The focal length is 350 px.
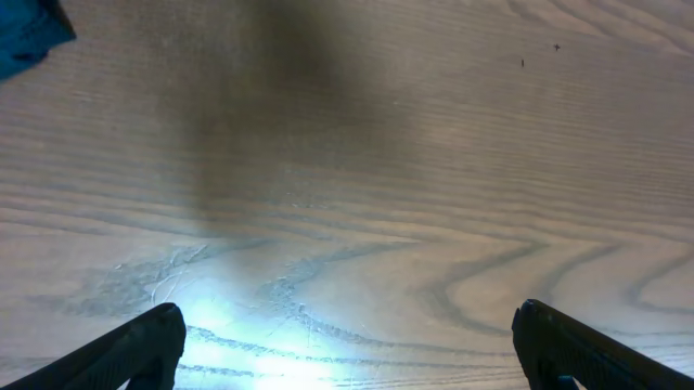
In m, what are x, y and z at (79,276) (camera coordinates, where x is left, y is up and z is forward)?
(0.153, -0.046, 0.198)

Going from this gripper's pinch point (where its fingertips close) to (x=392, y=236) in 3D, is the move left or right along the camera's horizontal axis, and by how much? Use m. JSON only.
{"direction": "right", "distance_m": 0.031}

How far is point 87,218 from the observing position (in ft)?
0.654

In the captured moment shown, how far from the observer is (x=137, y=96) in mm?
207

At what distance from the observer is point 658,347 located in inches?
12.47

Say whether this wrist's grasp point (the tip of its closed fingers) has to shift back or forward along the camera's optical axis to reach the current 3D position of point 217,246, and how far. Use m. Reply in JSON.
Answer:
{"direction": "forward", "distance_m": 0.123}

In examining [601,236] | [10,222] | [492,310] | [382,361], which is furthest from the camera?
[601,236]

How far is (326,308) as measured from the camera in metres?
0.236

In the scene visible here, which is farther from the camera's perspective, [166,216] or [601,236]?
[601,236]

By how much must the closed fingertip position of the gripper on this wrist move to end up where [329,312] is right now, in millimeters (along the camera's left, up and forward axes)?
(13, -45, 141)

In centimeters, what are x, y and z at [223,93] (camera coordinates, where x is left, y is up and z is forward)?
(7.9, 6.4, 22.0)

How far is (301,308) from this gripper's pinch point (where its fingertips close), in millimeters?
145

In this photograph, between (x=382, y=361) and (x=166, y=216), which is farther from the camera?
(x=382, y=361)

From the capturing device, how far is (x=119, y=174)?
0.670ft

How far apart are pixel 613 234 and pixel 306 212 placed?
26.9 centimetres

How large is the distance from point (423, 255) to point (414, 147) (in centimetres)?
7.8

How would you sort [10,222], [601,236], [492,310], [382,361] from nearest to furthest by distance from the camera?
[10,222] < [382,361] < [492,310] < [601,236]

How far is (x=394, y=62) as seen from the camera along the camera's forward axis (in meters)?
0.251

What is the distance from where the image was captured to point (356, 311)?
24.1 centimetres

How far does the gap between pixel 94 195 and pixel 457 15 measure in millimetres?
274

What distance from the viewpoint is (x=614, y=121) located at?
0.306 m

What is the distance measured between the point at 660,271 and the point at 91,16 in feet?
1.581

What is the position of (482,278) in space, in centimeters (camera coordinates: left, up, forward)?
(-10.1, -6.4, 26.8)

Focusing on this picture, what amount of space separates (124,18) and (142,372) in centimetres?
21.0

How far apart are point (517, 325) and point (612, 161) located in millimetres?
286

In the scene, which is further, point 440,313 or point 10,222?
point 440,313

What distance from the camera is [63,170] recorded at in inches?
7.73
